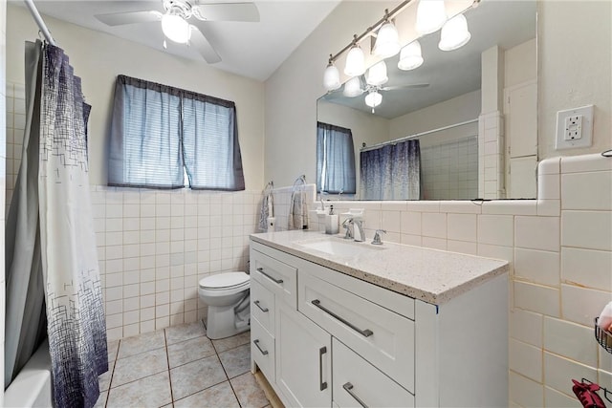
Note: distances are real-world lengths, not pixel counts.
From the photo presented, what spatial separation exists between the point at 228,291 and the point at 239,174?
1142mm

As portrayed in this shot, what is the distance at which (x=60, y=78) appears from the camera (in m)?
1.21

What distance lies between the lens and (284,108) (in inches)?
89.9

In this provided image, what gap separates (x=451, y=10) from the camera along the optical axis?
1085 mm

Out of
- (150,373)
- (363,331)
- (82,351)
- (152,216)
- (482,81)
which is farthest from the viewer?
(152,216)

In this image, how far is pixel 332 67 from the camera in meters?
1.65

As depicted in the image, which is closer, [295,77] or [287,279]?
[287,279]

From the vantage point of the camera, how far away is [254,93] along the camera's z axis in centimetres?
261

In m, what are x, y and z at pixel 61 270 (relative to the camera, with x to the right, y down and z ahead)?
(-1.18, 0.32, 1.15)

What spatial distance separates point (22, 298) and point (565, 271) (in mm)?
2112

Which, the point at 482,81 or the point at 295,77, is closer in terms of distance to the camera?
the point at 482,81

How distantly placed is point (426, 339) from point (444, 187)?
28.8 inches

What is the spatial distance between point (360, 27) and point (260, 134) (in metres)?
1.47

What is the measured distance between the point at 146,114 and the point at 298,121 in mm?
1285

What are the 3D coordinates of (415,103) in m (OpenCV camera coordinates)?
(0.57, -0.52, 1.24)

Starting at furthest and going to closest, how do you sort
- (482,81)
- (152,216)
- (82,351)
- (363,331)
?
(152,216) → (82,351) → (482,81) → (363,331)

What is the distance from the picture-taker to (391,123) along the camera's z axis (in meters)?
1.36

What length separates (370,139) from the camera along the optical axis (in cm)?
147

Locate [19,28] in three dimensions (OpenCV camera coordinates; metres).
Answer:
(-1.96, -1.21, 1.63)

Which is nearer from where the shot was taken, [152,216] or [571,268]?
[571,268]

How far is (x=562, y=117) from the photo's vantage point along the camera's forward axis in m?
0.77

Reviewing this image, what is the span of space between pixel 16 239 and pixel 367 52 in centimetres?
205

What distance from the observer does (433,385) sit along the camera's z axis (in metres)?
0.58
